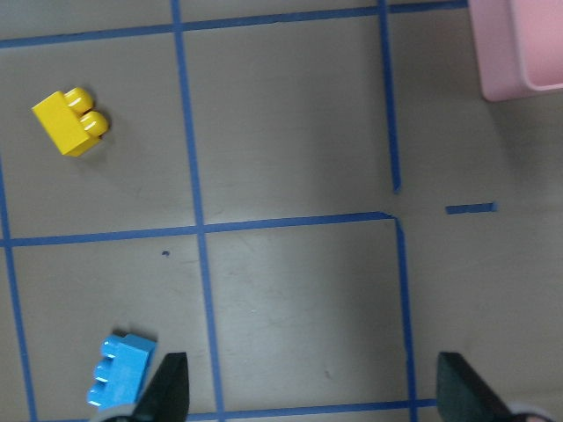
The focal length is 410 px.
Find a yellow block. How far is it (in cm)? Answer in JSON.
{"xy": [75, 131], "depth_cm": 45.8}
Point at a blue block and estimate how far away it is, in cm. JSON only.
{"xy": [120, 373], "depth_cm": 48.7}
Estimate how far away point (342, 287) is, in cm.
50.0
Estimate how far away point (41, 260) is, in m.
0.50
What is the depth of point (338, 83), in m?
0.48
